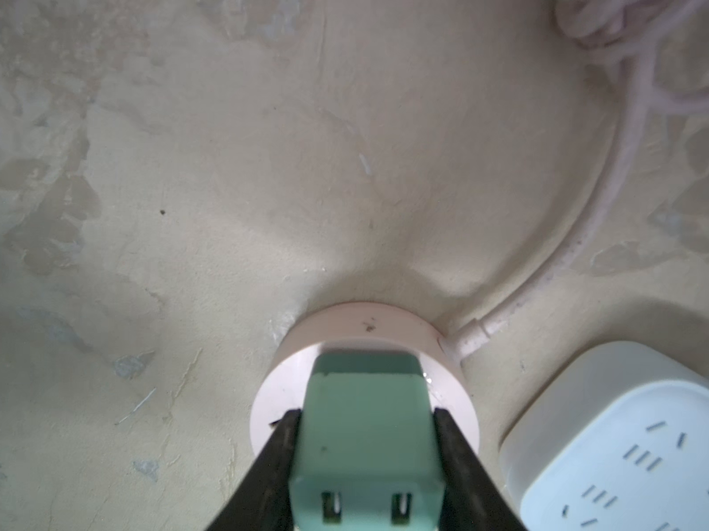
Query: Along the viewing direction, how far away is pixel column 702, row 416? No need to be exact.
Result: 4 inches
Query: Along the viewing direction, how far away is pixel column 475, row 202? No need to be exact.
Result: 5 inches
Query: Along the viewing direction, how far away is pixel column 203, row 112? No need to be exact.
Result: 5 inches
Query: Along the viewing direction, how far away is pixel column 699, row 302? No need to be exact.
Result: 5 inches
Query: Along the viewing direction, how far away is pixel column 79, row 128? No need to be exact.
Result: 5 inches
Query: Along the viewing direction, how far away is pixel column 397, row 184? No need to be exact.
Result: 5 inches
